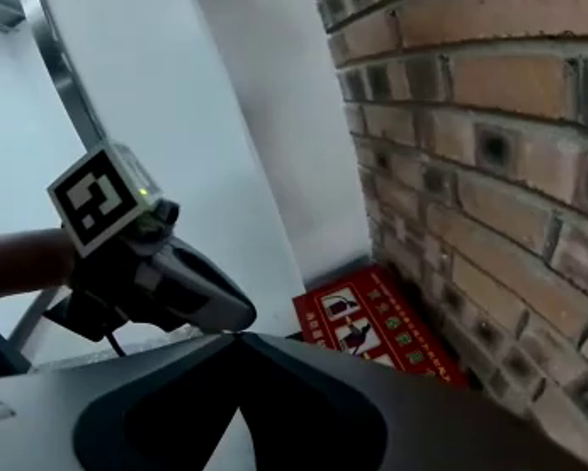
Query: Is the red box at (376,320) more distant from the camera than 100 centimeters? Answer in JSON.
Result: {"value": false}
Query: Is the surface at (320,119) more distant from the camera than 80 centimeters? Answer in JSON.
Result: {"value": false}
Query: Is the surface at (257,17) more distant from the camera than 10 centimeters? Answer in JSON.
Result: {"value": true}
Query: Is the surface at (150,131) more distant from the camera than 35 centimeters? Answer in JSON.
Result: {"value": true}
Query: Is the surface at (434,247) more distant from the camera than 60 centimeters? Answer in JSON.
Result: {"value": false}
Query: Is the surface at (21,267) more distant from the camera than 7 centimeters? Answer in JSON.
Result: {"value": true}
